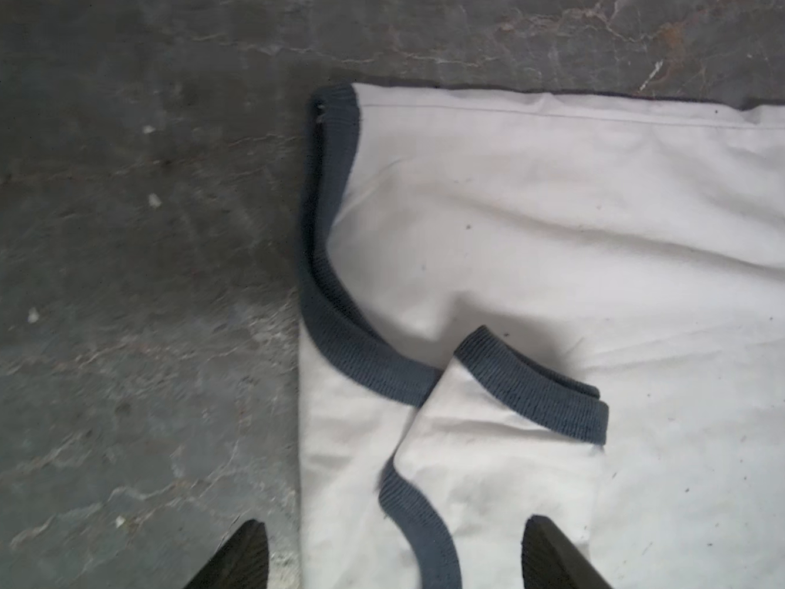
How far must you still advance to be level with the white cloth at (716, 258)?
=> 13.0cm
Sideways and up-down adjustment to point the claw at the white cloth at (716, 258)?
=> 16.3cm to the right, 2.8cm up
